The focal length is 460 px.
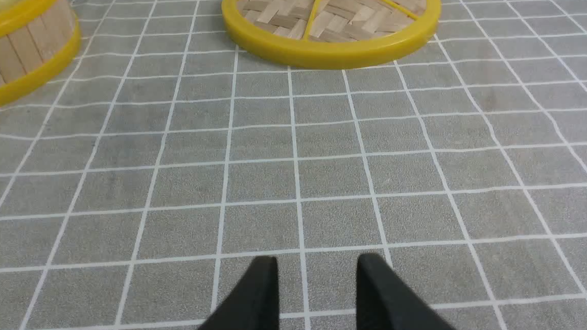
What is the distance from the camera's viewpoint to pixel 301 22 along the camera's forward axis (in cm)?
43.8

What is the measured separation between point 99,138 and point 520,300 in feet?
0.991

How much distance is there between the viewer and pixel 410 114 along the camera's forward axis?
1.195 feet

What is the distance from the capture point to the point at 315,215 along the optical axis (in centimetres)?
29.0

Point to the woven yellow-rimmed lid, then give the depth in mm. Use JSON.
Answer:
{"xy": [331, 13], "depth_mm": 442}

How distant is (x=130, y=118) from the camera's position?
0.372 m

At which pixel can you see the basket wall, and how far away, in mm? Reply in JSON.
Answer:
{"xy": [12, 53], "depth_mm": 382}

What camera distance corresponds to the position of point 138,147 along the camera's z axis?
0.345m

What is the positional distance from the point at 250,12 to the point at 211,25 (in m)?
0.052

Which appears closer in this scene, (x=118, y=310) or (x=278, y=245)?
(x=118, y=310)

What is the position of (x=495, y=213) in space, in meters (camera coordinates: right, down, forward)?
(0.125, 0.030, 0.286)

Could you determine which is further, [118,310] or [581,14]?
[581,14]

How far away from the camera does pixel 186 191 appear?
30.9cm

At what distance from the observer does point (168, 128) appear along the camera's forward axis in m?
0.360

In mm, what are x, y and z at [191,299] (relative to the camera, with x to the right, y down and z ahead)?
(-54, 72, 249)

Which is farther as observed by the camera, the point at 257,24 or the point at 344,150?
the point at 257,24

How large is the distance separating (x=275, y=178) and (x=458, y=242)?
12.3cm

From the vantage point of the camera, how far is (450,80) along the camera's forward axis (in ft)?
1.310

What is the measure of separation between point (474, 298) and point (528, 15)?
36.2 cm
